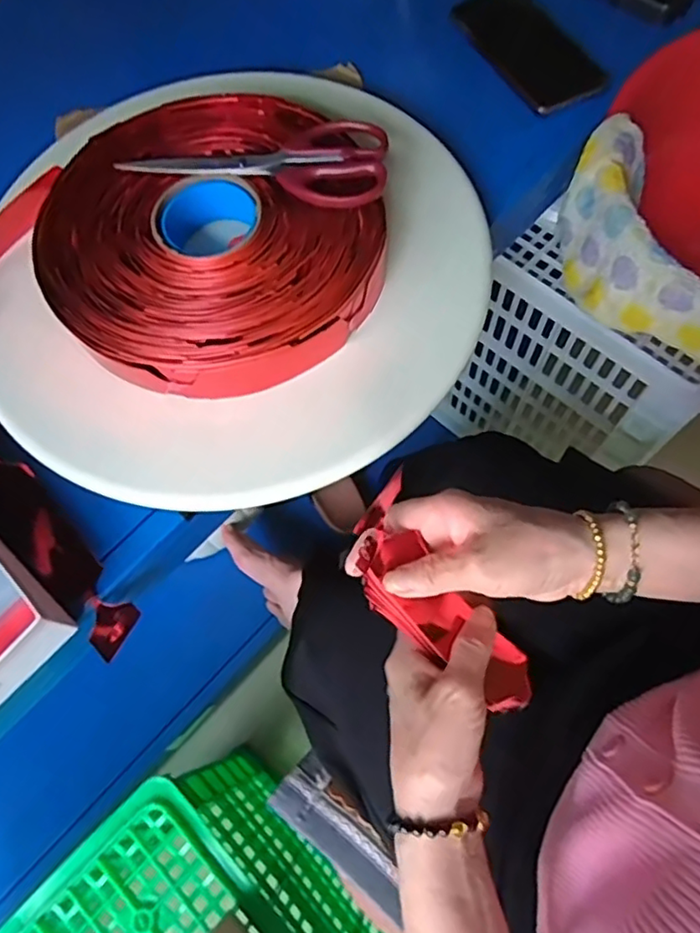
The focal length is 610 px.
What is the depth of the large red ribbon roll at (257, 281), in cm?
46.4
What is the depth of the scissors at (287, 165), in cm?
45.9
